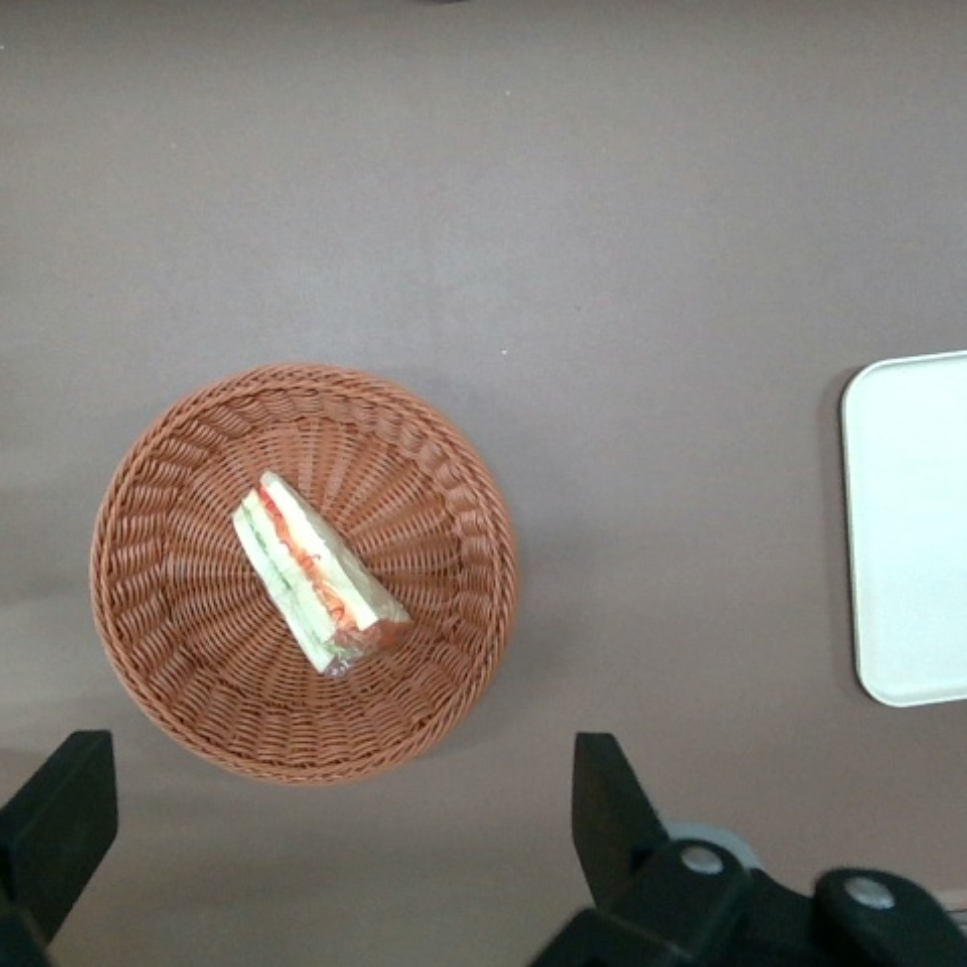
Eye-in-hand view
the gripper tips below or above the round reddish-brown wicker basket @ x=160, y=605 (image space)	below
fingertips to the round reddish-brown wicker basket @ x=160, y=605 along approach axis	15.9 inches
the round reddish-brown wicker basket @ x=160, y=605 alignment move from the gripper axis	6.6 inches left and 3.8 inches down
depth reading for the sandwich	19.3 inches
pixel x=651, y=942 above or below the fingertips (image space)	below
